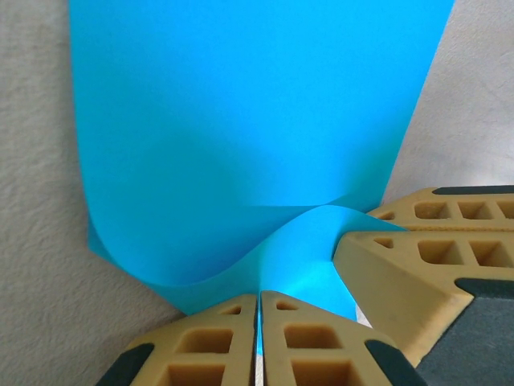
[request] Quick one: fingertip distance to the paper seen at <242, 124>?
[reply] The fingertips are 5.5 centimetres from the paper seen at <242, 124>.
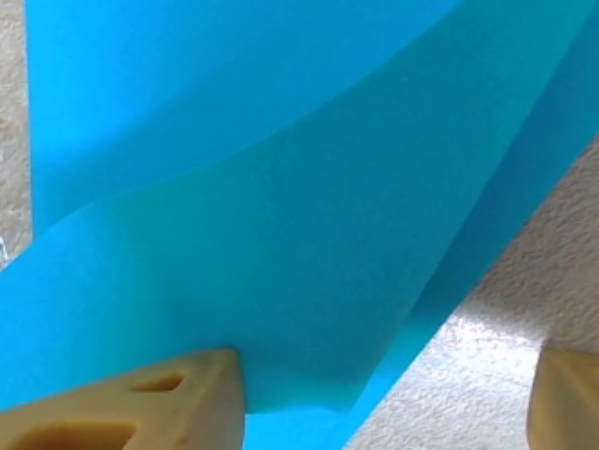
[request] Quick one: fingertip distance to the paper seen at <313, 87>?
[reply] The fingertips are 4.1 centimetres from the paper seen at <313, 87>.
